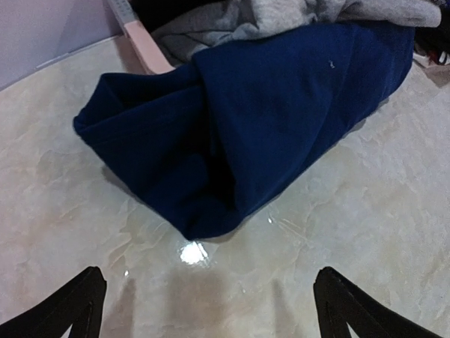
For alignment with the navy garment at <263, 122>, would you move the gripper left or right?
My answer: right.
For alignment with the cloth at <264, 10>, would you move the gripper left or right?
My answer: right.
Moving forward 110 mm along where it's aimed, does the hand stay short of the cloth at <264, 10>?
Nope
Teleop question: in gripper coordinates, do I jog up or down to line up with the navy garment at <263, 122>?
Go up.
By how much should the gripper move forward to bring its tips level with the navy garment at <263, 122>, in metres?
About 0.058 m, forward only.
